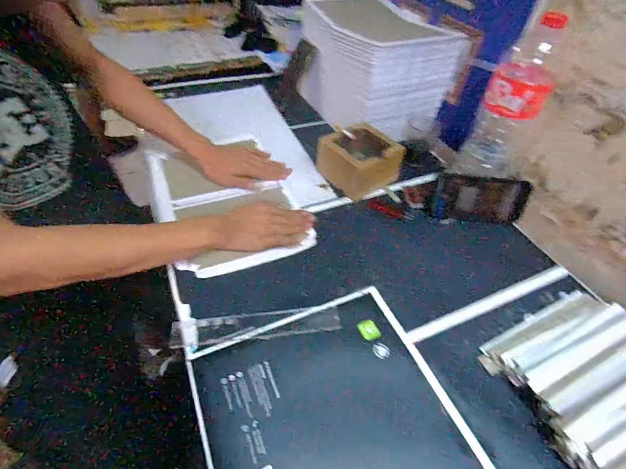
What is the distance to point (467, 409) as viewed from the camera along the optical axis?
41.0 cm

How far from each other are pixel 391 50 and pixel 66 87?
1.832 ft

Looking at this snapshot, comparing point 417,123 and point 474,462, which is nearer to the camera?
point 474,462

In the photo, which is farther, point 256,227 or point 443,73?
point 443,73

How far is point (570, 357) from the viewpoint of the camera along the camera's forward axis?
1.416ft

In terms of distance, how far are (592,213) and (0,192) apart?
2.940ft

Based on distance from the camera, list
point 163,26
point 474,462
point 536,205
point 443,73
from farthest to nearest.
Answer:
point 163,26, point 443,73, point 536,205, point 474,462

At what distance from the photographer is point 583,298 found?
1.726 ft

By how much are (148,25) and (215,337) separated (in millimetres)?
1099

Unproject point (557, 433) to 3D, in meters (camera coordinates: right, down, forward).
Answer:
(0.268, 0.219, 0.369)

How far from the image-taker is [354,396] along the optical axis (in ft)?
1.363

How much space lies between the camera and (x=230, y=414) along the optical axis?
38.7 cm

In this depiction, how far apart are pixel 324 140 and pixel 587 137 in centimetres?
44.4

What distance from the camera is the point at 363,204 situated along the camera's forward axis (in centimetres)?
65.0

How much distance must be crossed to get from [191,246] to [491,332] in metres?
0.462

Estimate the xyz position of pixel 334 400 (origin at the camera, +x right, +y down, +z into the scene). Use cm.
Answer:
(2.6, 20.4, 41.2)

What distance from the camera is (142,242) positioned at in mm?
483

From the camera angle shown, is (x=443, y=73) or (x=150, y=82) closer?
(x=443, y=73)

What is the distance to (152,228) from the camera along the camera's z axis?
1.633 feet

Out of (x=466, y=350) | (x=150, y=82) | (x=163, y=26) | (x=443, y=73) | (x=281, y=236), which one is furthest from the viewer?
(x=163, y=26)

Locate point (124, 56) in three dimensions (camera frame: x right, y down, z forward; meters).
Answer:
(-0.588, -0.555, 1.050)

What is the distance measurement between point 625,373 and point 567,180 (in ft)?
1.082

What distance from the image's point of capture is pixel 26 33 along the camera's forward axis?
17.98 inches
